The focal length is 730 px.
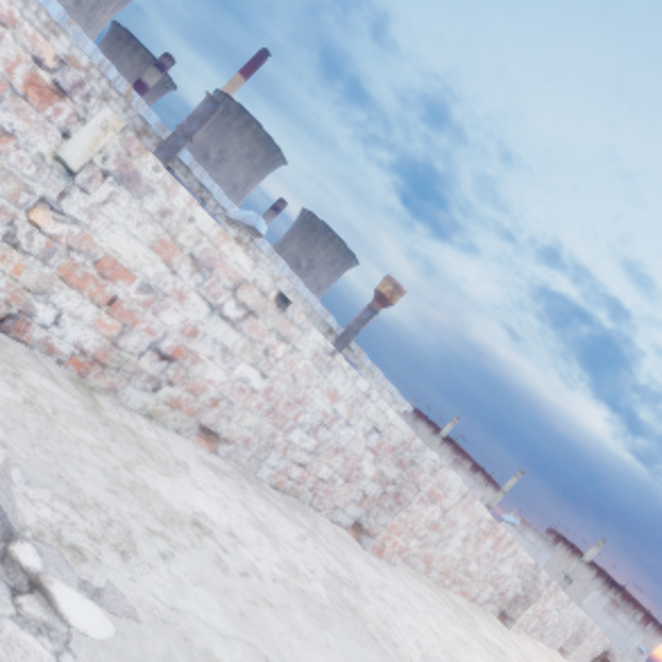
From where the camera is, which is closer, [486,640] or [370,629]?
[370,629]

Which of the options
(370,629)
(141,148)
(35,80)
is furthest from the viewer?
(370,629)

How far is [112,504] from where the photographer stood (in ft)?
6.46

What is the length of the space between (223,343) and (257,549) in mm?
951

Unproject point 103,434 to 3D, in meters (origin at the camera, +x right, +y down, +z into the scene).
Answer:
(-0.76, 0.36, 2.46)

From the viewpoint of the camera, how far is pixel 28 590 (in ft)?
4.18

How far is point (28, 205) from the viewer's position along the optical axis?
240cm

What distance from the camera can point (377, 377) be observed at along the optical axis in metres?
39.1

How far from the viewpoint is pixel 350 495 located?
463 cm

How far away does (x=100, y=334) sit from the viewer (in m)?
2.81

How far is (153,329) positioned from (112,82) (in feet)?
70.8

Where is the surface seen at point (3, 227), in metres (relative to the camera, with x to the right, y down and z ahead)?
(-1.03, -0.31, 2.38)

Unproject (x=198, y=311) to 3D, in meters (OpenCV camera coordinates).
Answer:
(-0.54, -0.06, 3.05)

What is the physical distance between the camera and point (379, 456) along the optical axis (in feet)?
15.1

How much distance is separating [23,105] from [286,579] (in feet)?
5.90

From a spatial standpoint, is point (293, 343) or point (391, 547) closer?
point (293, 343)

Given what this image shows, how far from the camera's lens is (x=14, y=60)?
85.2 inches

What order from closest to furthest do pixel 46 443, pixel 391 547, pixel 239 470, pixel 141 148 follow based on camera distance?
pixel 46 443 < pixel 141 148 < pixel 239 470 < pixel 391 547

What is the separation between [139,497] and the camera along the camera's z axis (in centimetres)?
219

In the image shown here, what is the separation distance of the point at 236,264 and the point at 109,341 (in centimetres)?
59

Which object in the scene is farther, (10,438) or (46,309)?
(46,309)

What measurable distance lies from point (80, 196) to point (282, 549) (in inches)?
62.3

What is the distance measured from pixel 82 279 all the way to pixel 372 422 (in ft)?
7.08
